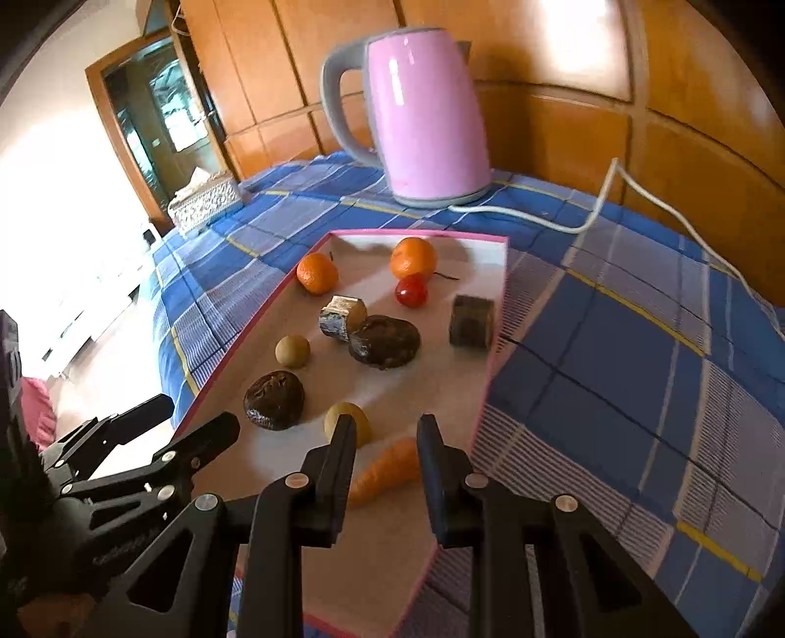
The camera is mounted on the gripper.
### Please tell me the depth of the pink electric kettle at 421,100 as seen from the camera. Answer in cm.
Approximately 24.9 centimeters

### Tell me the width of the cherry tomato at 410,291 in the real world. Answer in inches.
Approximately 1.0 inches

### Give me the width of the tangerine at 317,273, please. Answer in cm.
Approximately 3.3 centimeters

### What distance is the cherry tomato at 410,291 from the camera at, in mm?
Approximately 226 millimeters

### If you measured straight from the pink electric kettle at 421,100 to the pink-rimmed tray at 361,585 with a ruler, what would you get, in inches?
Approximately 16.3 inches

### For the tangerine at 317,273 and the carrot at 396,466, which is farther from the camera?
The tangerine

